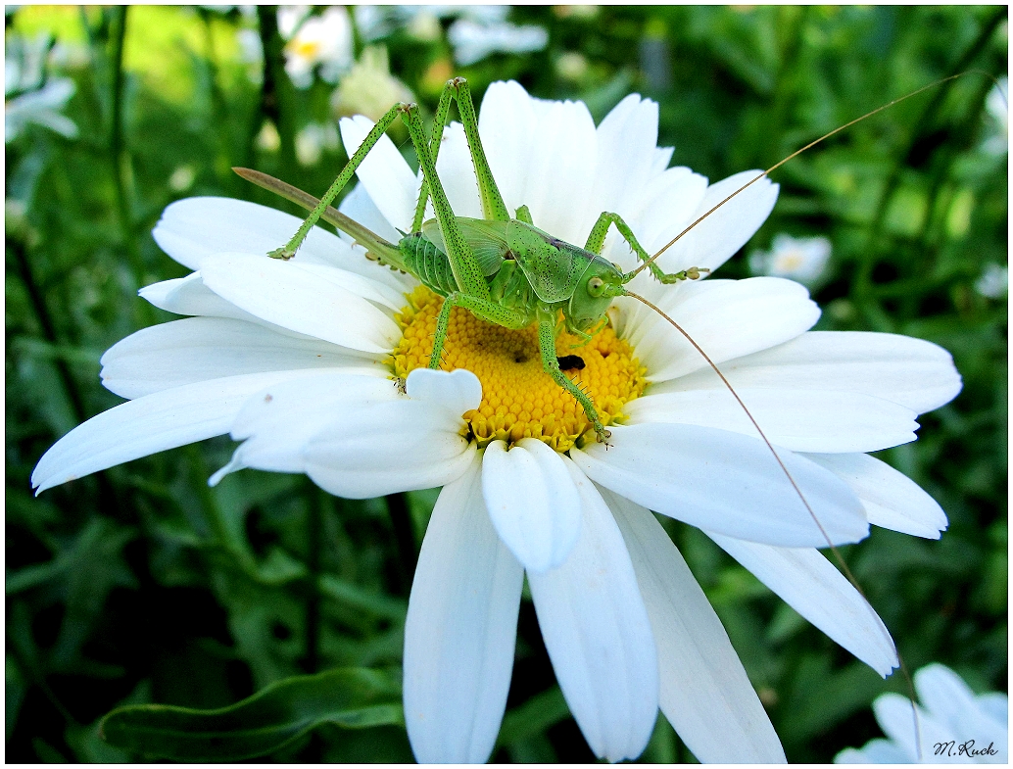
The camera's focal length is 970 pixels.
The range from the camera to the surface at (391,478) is 0.077 m.
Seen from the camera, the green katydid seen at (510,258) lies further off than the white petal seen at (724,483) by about 0.028 m.
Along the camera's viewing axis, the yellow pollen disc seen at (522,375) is 0.098 m out.
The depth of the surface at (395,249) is 0.101 m.
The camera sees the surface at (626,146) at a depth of 0.104 m.
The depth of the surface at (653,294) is 0.107 m.
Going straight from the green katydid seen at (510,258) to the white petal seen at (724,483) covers 0.039 m.
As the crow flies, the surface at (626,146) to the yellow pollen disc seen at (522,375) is 0.028 m.
